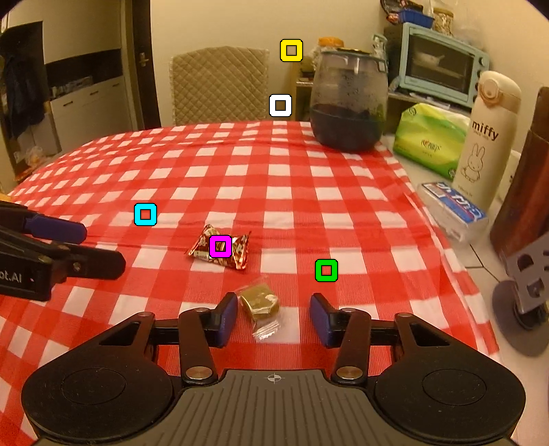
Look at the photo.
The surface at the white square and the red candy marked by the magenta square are 1.184 m apart.
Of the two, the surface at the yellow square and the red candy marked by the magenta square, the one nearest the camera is the red candy marked by the magenta square.
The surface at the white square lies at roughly 1.173 m from the camera.
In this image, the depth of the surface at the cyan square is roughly 0.252 m.
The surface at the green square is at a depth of 0.194 m.
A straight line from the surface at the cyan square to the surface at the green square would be 0.194 m long.
